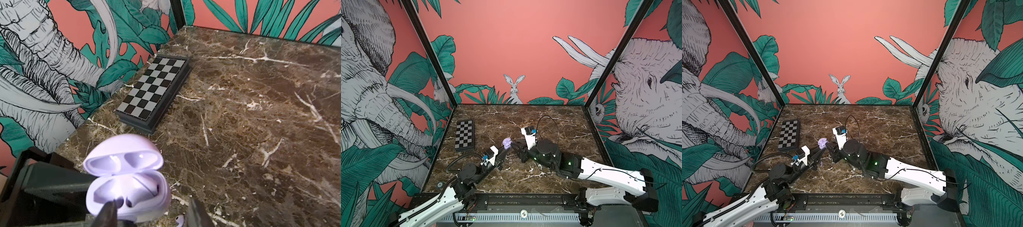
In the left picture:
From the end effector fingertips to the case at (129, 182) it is 0.02m.
